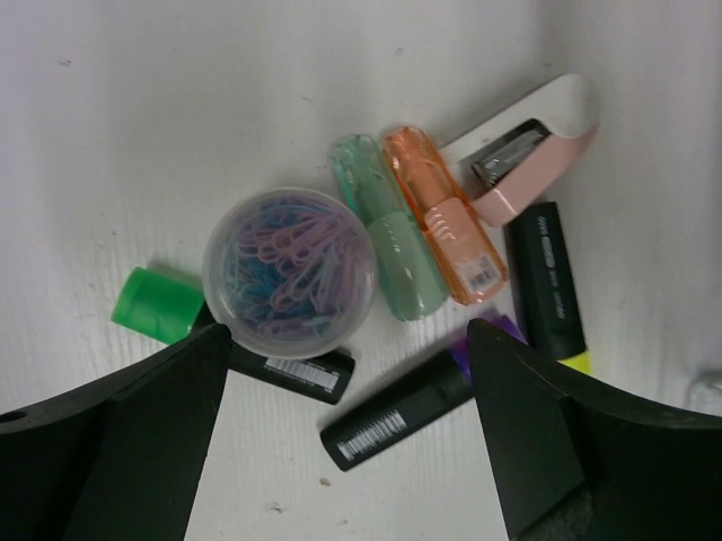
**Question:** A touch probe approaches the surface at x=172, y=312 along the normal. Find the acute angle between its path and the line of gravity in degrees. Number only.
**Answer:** 17

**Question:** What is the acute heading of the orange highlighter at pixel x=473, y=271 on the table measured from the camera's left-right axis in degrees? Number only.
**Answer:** 58

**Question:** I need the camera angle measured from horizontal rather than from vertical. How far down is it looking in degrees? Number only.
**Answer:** 81

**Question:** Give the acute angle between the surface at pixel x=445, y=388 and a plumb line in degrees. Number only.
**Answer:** 83

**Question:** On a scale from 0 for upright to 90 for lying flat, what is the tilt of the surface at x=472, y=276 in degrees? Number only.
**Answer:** 88

